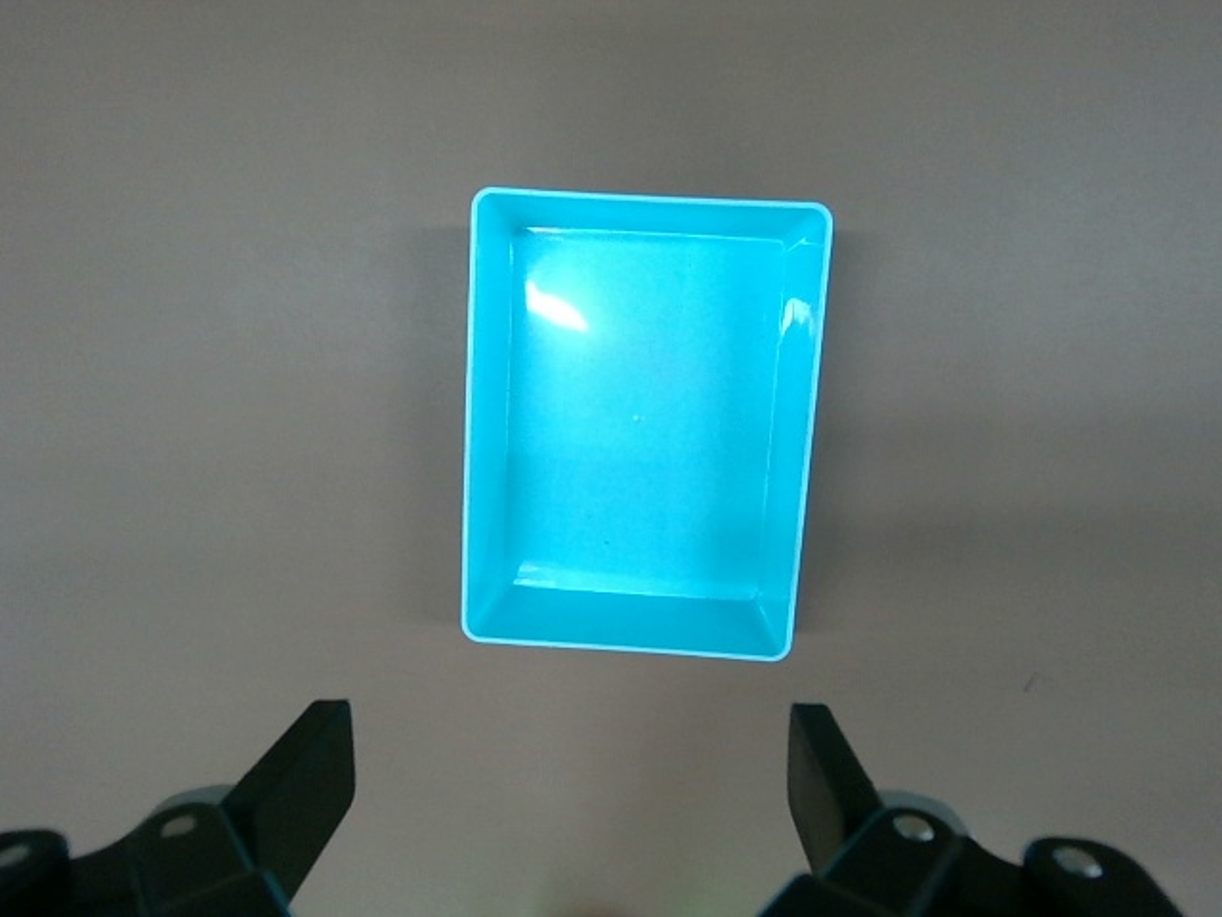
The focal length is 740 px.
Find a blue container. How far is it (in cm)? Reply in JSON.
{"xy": [640, 421], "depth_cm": 61.2}
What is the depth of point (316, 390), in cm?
61.5
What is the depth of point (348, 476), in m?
0.626
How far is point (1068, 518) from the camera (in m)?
0.615
